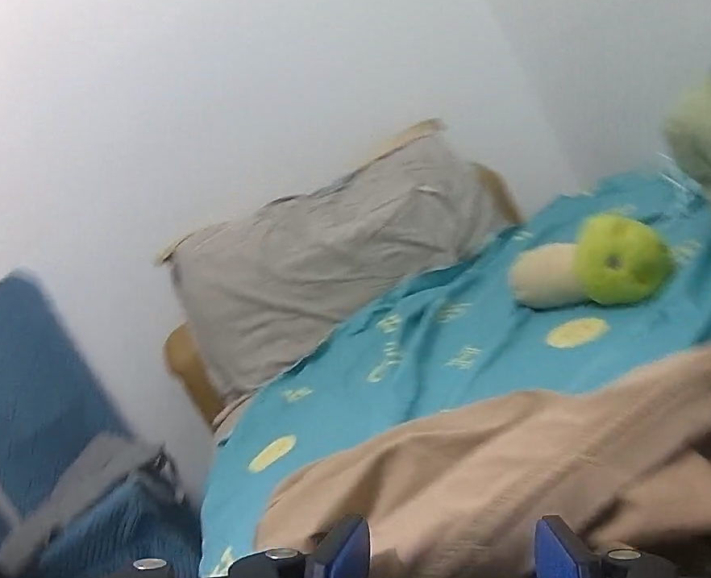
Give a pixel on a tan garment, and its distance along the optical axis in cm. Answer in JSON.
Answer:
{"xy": [607, 467], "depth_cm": 16.6}

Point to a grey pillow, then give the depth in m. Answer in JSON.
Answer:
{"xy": [332, 243], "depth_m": 1.232}

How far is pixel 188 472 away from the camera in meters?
1.456

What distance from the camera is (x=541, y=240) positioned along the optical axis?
3.566ft

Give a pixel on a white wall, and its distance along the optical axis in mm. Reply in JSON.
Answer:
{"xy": [203, 24], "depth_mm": 1421}

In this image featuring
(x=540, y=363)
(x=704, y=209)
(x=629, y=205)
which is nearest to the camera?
(x=540, y=363)

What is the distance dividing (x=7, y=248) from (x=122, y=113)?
44.0 cm

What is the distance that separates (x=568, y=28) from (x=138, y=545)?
4.872 feet

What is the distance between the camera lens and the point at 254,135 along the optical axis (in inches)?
57.86

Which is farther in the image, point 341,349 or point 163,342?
point 163,342

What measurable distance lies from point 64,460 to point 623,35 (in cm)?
166.1

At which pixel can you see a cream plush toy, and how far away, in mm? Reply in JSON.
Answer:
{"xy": [546, 277], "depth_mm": 704}

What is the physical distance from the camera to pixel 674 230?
2.532 ft

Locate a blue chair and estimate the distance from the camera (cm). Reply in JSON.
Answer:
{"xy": [18, 404], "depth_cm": 133.3}

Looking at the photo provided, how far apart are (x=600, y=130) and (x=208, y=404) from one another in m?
1.170

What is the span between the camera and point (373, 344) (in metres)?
0.977

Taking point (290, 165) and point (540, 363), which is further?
point (290, 165)

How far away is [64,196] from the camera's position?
138.2 cm

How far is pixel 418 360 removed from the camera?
2.588 ft

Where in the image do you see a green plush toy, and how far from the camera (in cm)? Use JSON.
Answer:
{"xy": [622, 262], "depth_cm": 61.8}

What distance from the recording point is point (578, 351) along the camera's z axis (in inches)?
22.41

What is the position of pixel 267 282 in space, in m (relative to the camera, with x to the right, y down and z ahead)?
(-0.180, -0.016, 1.223)

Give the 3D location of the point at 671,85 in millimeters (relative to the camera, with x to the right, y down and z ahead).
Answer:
(656, -467, 1124)
